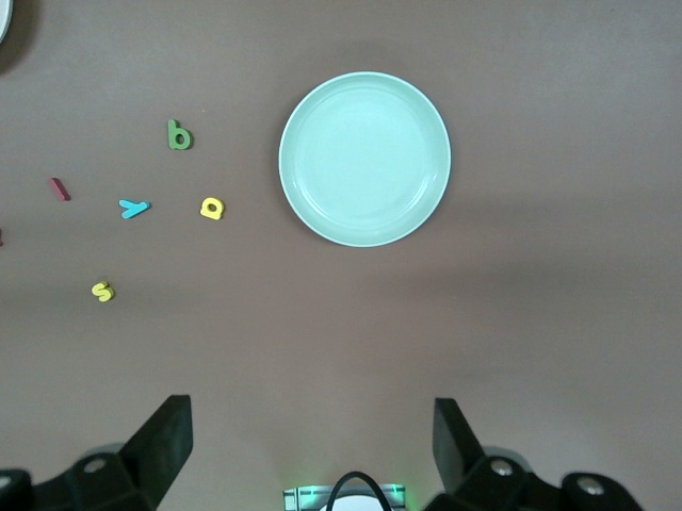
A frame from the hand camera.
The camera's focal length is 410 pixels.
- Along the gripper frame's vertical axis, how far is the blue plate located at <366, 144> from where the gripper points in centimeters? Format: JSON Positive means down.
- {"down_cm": -15.5}
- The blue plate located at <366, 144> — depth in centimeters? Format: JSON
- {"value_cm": 48.7}
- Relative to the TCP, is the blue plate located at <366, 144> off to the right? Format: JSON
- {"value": true}
